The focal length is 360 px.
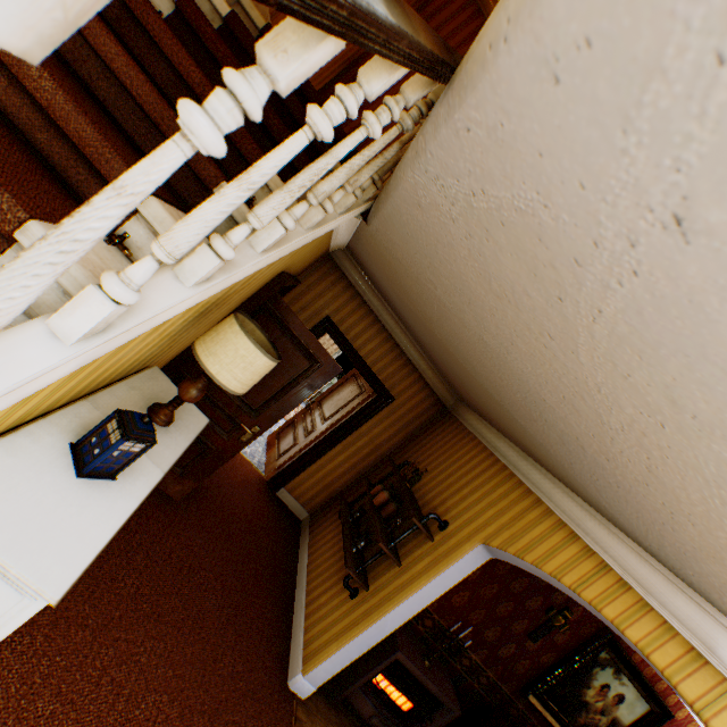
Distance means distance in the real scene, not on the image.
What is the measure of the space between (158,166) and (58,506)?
4.49ft

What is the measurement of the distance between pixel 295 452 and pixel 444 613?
117 inches

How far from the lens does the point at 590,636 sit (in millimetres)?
4730

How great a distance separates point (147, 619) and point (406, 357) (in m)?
4.19

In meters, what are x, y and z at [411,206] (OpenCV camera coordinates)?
(0.24, -0.77, 1.77)

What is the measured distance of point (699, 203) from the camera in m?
0.62

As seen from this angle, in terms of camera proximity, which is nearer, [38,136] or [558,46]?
[558,46]

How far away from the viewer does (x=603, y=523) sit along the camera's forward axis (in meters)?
2.67

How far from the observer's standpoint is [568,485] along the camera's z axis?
301 cm

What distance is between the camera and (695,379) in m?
0.91

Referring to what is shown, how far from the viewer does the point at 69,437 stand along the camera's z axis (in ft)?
5.13

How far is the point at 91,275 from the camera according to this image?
3.52 ft

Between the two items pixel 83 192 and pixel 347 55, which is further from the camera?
pixel 347 55

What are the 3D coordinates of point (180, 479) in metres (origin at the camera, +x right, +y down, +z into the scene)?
(-1.93, 1.22, 3.81)

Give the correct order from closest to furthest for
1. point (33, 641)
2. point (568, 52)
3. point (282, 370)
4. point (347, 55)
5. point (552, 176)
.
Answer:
point (568, 52) → point (552, 176) → point (33, 641) → point (282, 370) → point (347, 55)

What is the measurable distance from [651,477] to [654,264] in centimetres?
117

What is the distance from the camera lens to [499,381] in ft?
8.63

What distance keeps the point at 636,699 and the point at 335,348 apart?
372 inches

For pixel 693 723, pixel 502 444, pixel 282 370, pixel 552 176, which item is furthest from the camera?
pixel 693 723

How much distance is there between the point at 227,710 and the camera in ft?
9.30

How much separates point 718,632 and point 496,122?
8.86 ft

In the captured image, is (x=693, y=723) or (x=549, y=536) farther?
(x=693, y=723)

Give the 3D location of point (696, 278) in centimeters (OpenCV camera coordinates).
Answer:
(66, -17, 71)
